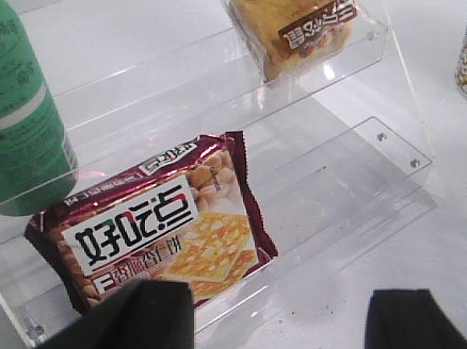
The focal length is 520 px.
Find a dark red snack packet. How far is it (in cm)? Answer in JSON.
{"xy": [176, 218], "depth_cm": 33.9}
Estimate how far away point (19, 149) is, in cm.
29.9
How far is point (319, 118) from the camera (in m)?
0.56
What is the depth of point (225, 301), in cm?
41.1
